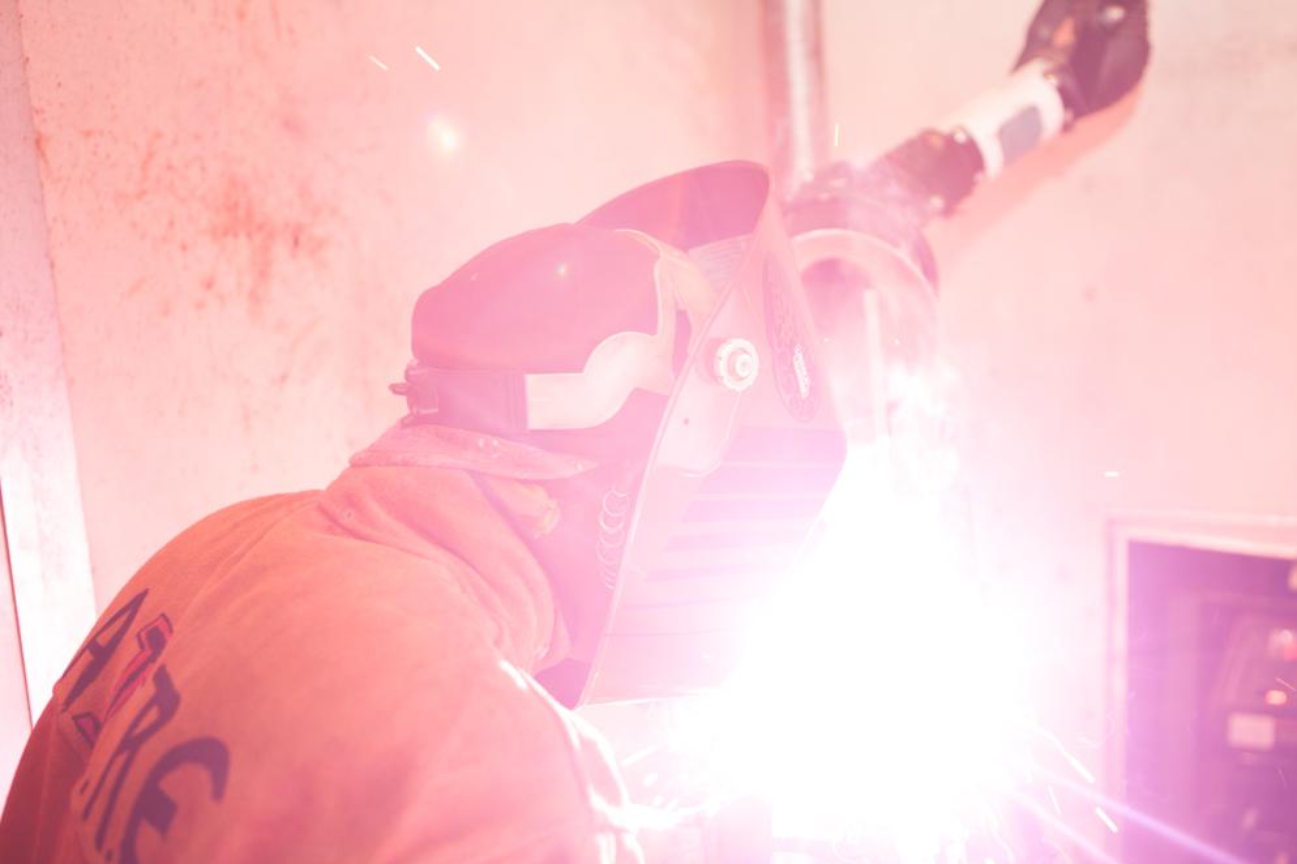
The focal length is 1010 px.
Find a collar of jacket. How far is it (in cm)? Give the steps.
Position in the image: (467, 520)
Opposite edges: (377, 440), (568, 636)
Apparent span = sqrt((568 - 377)^2 + (636 - 440)^2) = 274 px
True span: about 16.0 cm
Distance = focal length * true span / apparent span = 1010 * 16.0 / 274 = 59.0 cm
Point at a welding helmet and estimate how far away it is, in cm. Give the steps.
Position in the image: (659, 413)
Opposite edges: (620, 197), (711, 684)
Apparent span = sqrt((711 - 620)^2 + (684 - 197)^2) = 495 px
True span: about 32.4 cm
Distance = focal length * true span / apparent span = 1010 * 32.4 / 495 = 66.1 cm
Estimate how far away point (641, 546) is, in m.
0.644
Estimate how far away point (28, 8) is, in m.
0.736
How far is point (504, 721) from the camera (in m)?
0.460
